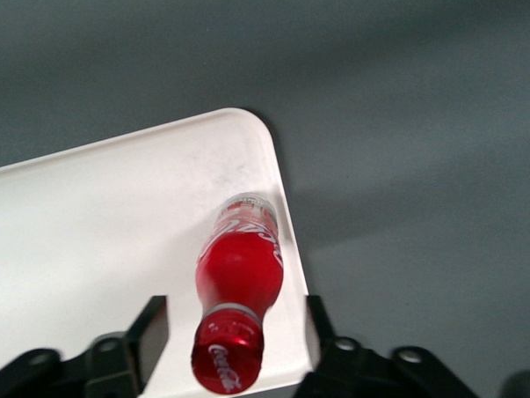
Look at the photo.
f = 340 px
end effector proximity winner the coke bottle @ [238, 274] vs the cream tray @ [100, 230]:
the coke bottle
